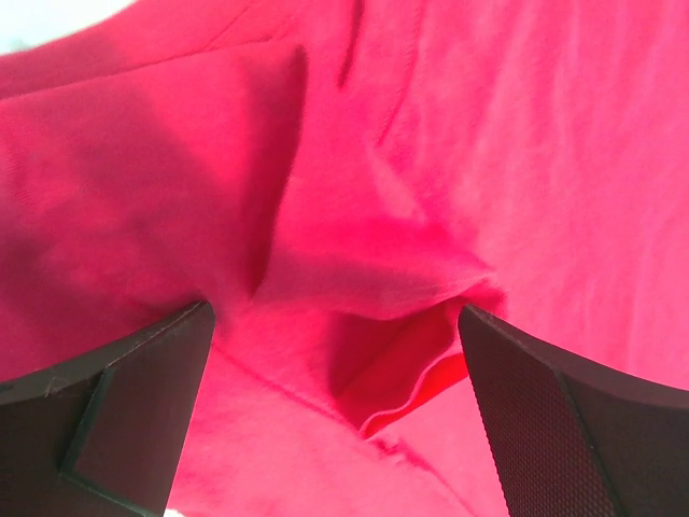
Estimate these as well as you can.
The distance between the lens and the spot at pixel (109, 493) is 8.5 cm.
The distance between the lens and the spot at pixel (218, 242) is 14.4 cm.
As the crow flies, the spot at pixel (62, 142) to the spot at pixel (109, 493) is 9.0 cm.
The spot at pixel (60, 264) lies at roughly 13.0 cm from the camera.
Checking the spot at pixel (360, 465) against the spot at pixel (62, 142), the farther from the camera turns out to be the spot at pixel (360, 465).
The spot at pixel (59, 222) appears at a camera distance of 12.4 cm.
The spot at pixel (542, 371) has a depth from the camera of 8.9 cm.
